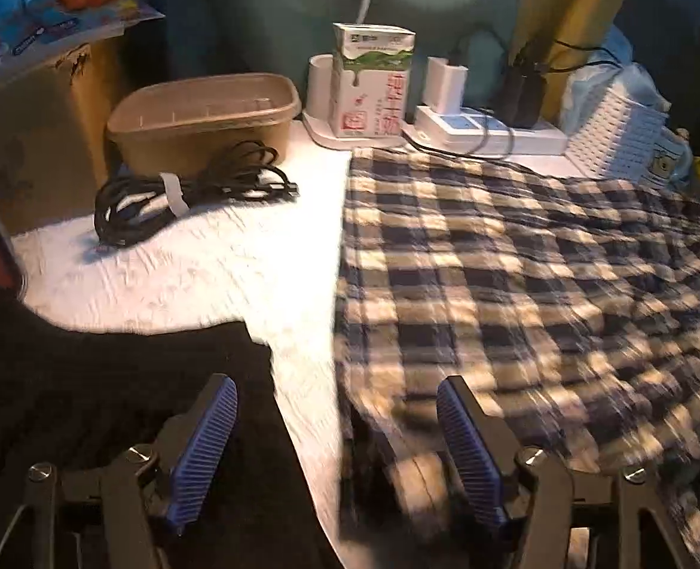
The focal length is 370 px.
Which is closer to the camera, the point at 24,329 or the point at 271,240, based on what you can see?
the point at 24,329

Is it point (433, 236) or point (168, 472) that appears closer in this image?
point (168, 472)

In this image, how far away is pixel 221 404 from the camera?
0.098 meters

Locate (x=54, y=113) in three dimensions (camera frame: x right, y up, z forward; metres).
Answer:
(-0.201, 0.118, 0.170)

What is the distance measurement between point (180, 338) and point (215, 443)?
0.274ft

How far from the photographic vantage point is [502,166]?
31.1 cm

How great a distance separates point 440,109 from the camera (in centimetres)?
35.1

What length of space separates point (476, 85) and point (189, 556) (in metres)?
0.449

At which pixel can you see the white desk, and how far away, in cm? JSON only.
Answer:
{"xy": [233, 258], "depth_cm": 22.3}

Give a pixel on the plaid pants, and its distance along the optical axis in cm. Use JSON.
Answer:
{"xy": [550, 300], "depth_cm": 21.6}

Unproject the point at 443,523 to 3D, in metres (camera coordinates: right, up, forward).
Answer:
(0.032, -0.079, 0.100)

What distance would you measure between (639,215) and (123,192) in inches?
17.63

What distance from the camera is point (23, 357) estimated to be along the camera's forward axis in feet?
0.411

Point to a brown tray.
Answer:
[206, 117]

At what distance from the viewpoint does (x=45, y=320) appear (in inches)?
5.96

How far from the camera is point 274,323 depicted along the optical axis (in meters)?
0.195

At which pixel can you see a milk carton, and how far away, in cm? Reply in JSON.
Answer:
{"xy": [370, 78], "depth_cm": 28.5}

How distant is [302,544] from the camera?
0.112 metres

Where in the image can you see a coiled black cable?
(185, 192)

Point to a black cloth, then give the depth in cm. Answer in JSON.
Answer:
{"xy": [72, 389], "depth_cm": 12.7}

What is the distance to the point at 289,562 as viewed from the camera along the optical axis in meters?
0.106

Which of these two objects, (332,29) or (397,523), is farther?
(332,29)

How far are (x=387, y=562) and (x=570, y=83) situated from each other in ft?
1.539
